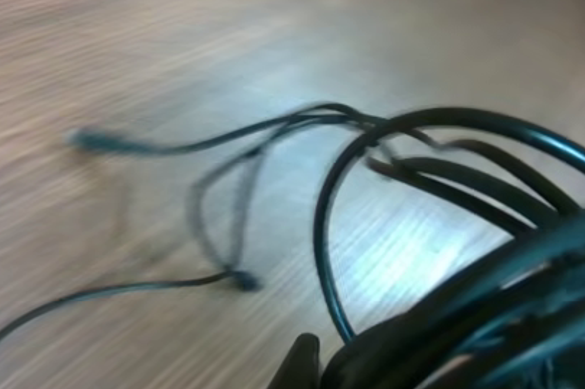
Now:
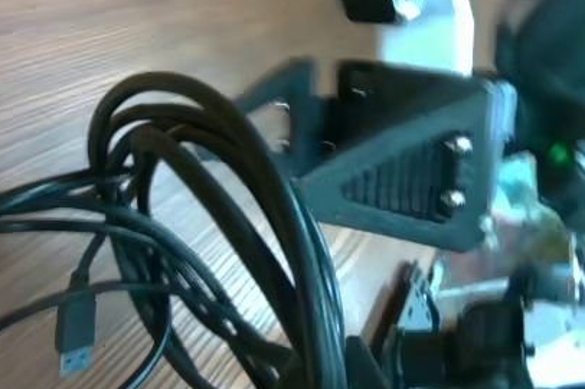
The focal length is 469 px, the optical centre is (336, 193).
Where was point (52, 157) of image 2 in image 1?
[190, 117]
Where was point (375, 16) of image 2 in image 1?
moved
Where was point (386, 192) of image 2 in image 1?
moved
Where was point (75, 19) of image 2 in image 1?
out of view
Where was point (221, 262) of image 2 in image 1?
[354, 232]
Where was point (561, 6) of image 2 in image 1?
moved
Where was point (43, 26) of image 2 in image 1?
out of view
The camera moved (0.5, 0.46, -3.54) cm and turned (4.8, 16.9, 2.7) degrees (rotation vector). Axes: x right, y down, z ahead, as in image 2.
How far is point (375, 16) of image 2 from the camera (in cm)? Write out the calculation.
Match in image 1: it moved, so can't triangulate
Depth by eye ≈ 20.7 cm
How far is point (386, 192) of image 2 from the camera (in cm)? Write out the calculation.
Match in image 1: it moved, so can't triangulate
Depth by eye ≈ 16.5 cm
